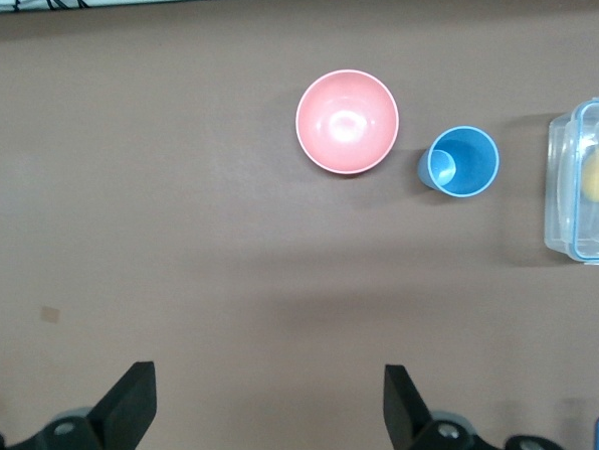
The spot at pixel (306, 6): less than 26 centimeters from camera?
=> No.
